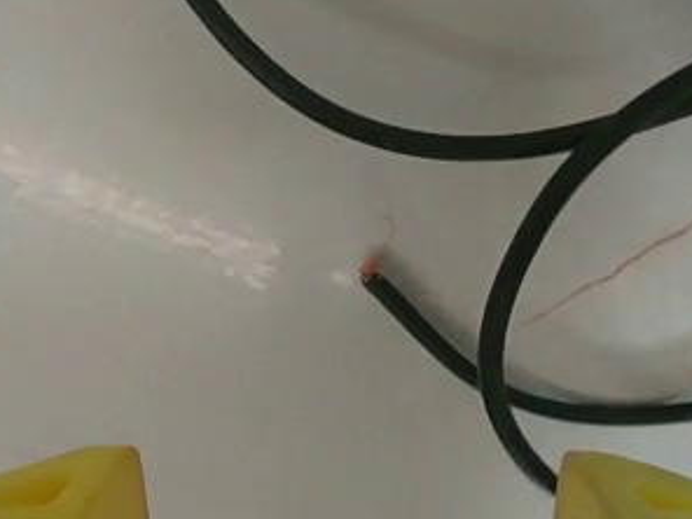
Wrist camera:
The 3D distance between point <436, 59> and point <176, 410> comes to 7 cm.
The 3D distance between point <230, 342> and point <265, 141> comes to 3 cm.
The 3D distance between point <616, 410> and point <541, 19> comes to 7 cm.
